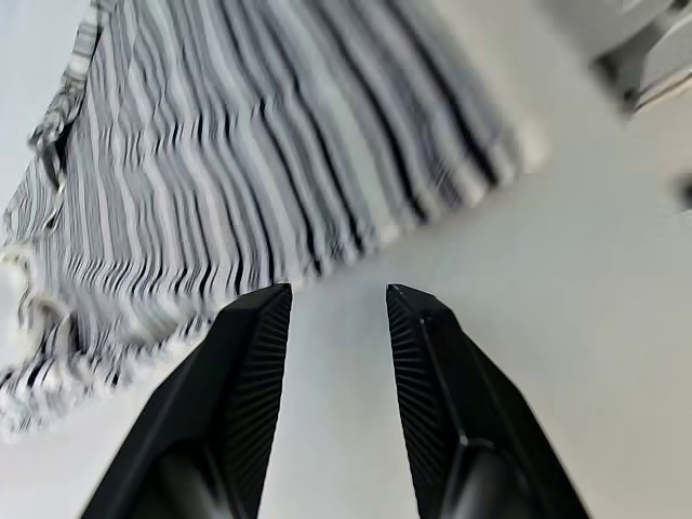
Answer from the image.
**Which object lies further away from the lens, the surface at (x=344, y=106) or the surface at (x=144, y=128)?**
surface at (x=144, y=128)

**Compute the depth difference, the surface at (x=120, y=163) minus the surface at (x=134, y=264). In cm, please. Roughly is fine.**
3

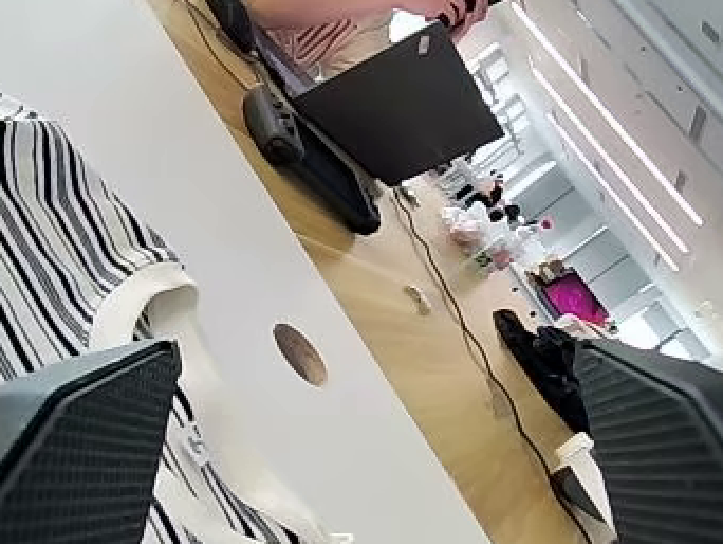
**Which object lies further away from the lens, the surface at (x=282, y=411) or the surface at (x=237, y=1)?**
surface at (x=237, y=1)

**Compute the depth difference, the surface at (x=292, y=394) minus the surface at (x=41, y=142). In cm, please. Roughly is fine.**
7

